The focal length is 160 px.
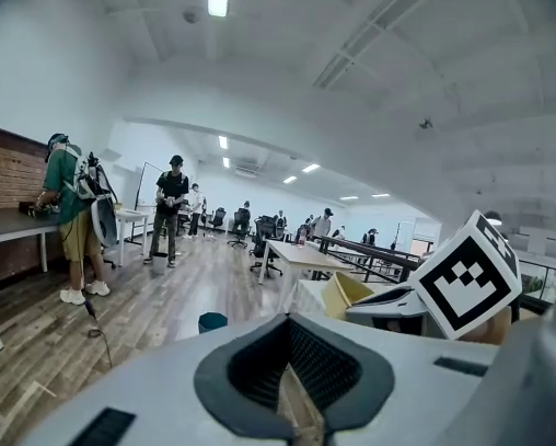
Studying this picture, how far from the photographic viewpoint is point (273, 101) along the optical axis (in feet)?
7.241

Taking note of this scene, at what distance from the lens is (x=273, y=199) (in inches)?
238.90

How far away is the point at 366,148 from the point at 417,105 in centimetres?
128.4

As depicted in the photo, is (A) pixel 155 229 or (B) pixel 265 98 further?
(A) pixel 155 229

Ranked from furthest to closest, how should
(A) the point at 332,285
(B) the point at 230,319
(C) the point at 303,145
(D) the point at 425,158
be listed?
1. (D) the point at 425,158
2. (C) the point at 303,145
3. (B) the point at 230,319
4. (A) the point at 332,285

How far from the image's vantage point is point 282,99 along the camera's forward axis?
7.337 feet

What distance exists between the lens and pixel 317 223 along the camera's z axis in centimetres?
406.5

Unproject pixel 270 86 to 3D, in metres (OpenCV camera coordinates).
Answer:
(-0.122, -2.114, 2.160)

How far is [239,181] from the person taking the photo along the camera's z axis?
5.793 m

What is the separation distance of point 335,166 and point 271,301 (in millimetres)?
2323

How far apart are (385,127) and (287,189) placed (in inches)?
152.79

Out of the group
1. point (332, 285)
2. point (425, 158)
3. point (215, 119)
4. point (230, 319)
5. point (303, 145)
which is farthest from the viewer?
point (425, 158)

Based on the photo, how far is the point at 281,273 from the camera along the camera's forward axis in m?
3.386

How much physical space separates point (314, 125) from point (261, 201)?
385.9 centimetres

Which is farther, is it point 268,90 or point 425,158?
point 425,158

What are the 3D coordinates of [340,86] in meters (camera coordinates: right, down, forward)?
(1.059, -2.384, 2.305)

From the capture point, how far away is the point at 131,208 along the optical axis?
2792mm

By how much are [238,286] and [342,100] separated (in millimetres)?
3582

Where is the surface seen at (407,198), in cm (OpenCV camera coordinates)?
(287.9, -57.1, 310.1)

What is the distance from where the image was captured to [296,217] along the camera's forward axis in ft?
20.502

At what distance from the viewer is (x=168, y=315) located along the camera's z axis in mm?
1336

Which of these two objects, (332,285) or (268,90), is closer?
(332,285)

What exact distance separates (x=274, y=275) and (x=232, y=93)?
3232 millimetres
